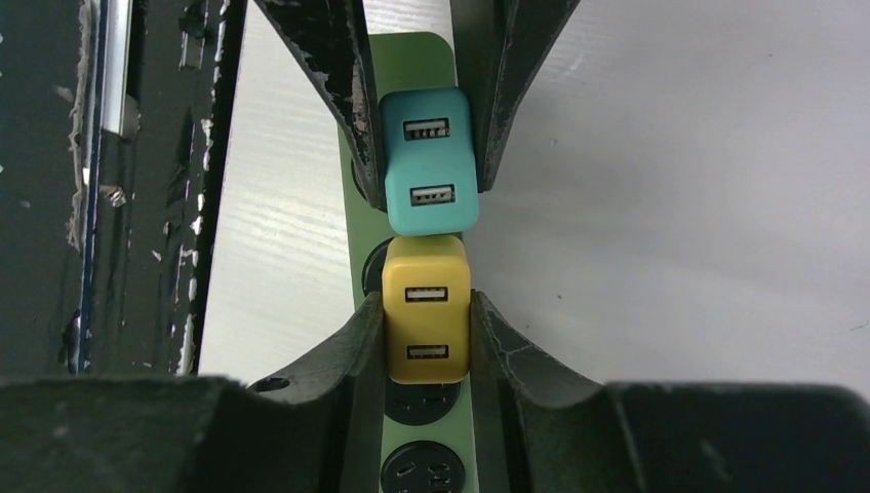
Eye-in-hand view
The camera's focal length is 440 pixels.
Query: What's the real length of the teal USB plug at (430, 182), longest dimension?
Result: Roughly 3.9 centimetres.
Query: What's the grasp width for the teal USB plug at (430, 182)?
Result: Roughly 2.4 centimetres.
Query: Which is at less depth: the green strip at (411, 55) or the teal USB plug at (430, 182)?
Result: The teal USB plug is closest.
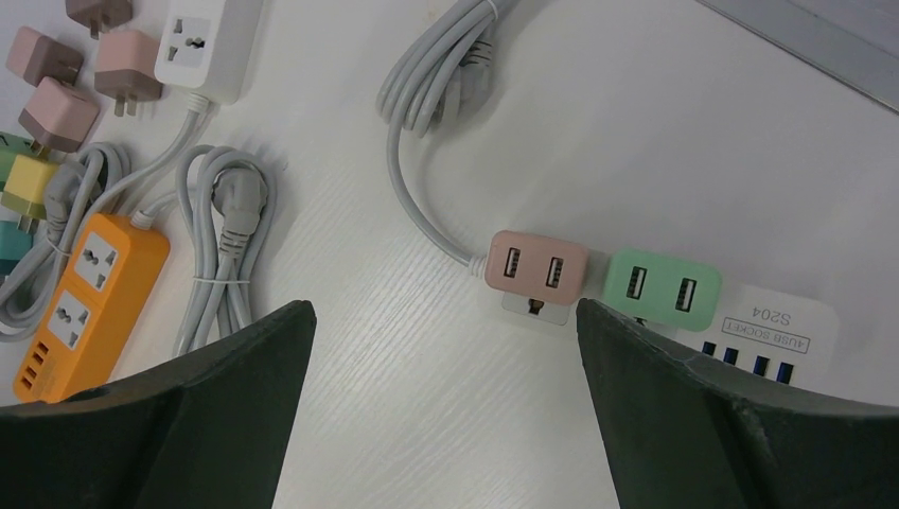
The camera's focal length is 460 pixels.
Query: What's the grasp width for the teal plug at (663, 288)?
Result: Roughly 2.6 centimetres.
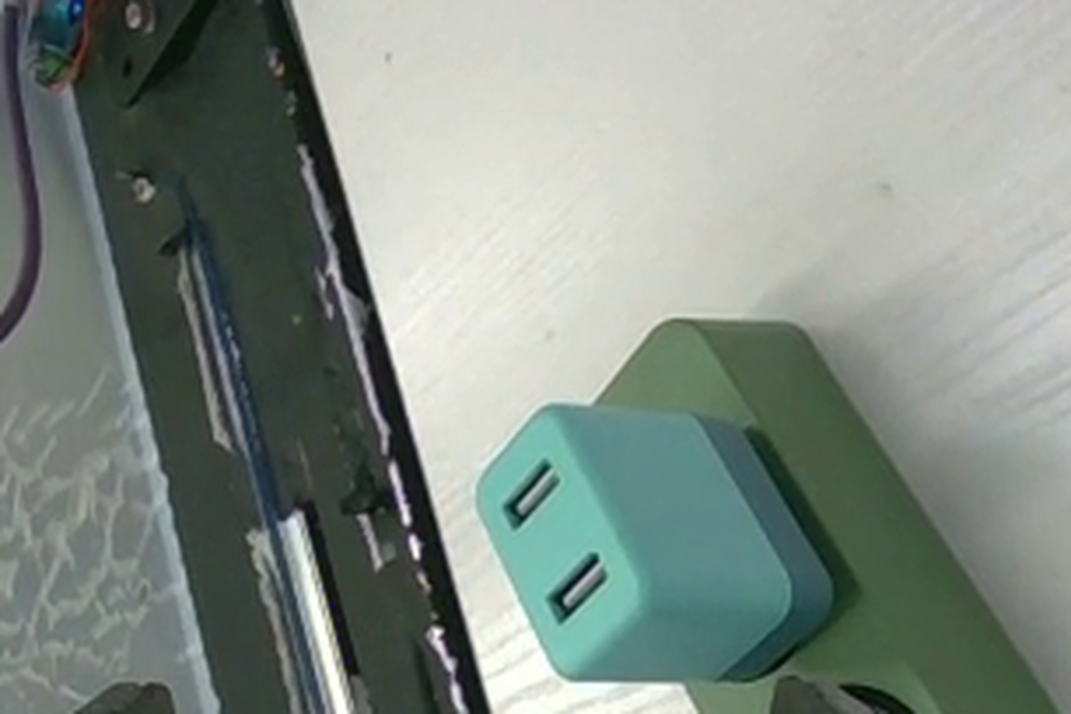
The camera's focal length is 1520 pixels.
Query: What's the grasp width for the rounded teal plastic charger plug at (659, 558)?
Result: Roughly 5.1 centimetres.
